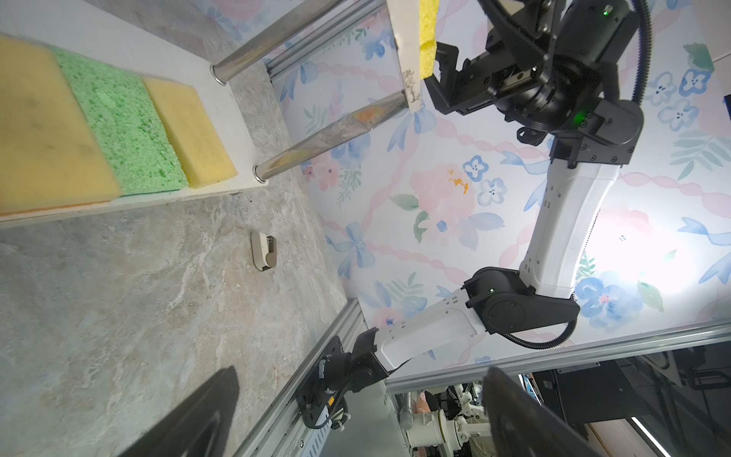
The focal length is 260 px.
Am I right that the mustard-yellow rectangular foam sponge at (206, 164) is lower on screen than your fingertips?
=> No.
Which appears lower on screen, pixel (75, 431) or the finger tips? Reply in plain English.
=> In the picture, pixel (75, 431) appears lower than the finger tips.
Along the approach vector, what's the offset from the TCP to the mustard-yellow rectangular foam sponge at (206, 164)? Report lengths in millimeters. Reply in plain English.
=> That'd be 255 mm.
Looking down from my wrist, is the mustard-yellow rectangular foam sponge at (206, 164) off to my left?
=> Yes.
